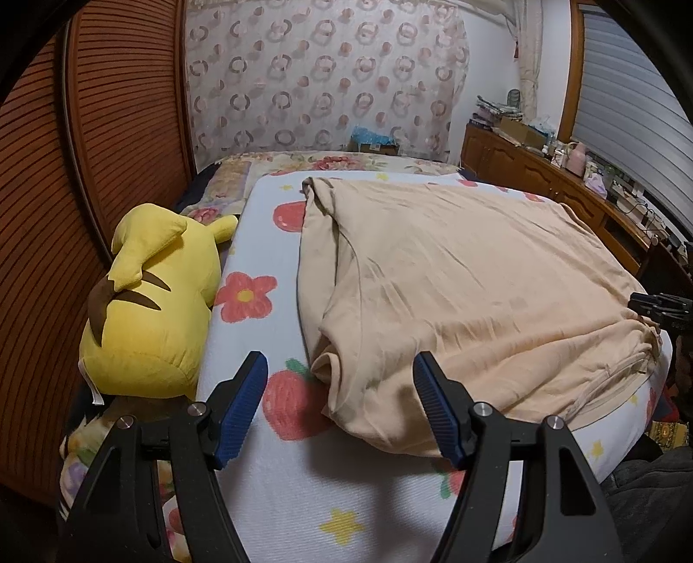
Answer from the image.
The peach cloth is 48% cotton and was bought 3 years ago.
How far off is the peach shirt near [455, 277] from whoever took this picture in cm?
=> 20.7 centimetres
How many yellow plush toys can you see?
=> There is one yellow plush toy.
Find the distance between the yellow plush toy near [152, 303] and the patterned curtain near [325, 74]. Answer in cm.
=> 199.0 centimetres
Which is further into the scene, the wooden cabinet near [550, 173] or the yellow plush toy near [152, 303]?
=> the wooden cabinet
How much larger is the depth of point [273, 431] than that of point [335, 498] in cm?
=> 2.4 centimetres
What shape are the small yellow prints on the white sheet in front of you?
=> The small yellow prints are shaped like stars.
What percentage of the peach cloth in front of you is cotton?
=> The peach cloth is 48% cotton.
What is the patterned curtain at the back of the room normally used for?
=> Covering a window
